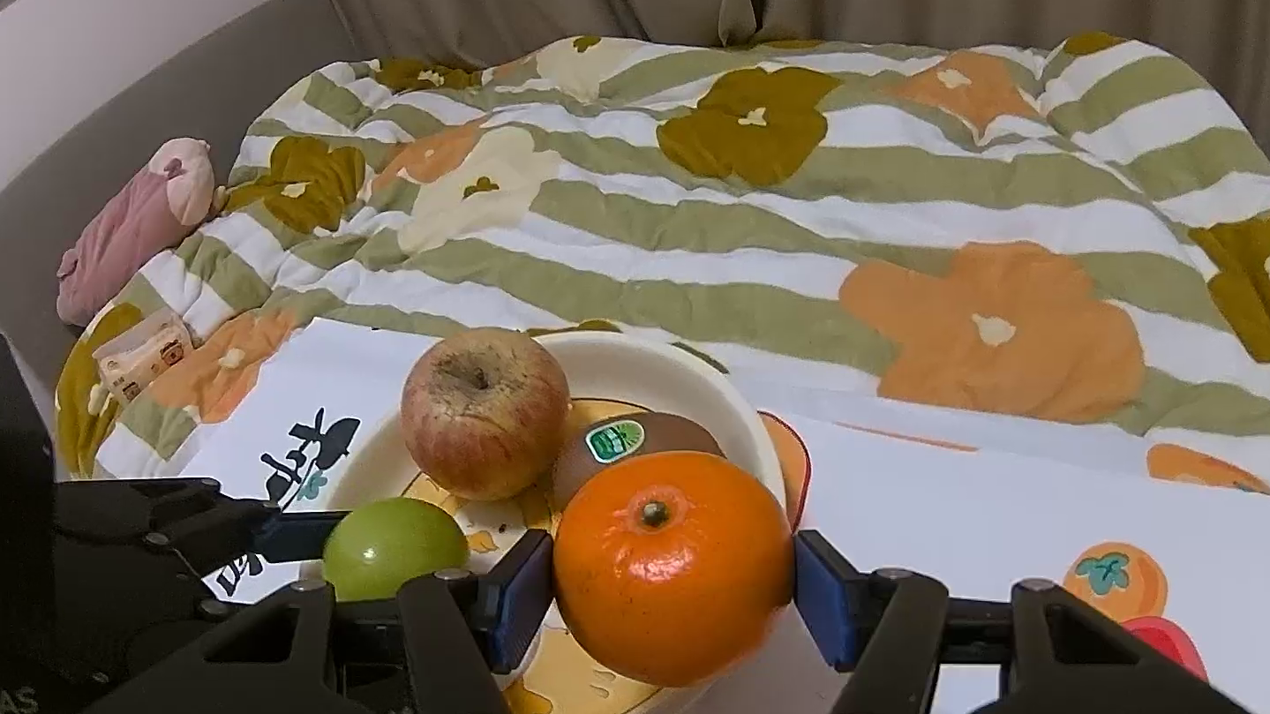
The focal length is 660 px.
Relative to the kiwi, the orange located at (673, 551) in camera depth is closer.
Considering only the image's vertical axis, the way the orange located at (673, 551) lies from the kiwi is down.
